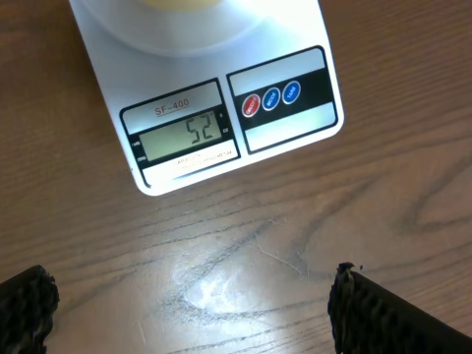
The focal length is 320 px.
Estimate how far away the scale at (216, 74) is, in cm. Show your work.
Actual size ≈ 15.0 cm
Edges: (105, 101), (325, 27)
Size in the image = sqrt((325 - 105)^2 + (101 - 27)^2) = 232 px
Distance = focal length * actual size / size in the image = 320 * 15.0 / 232 = 20.7 cm
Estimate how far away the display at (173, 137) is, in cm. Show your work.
Actual size ≈ 5.1 cm
Edges: (143, 147), (217, 124)
Size in the image = sqrt((217 - 143)^2 + (147 - 124)^2) = 77 px
Distance = focal length * actual size / size in the image = 320 * 5.1 / 77 = 21.2 cm
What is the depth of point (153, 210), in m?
0.232
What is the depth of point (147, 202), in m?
0.231
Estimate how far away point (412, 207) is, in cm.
24.8
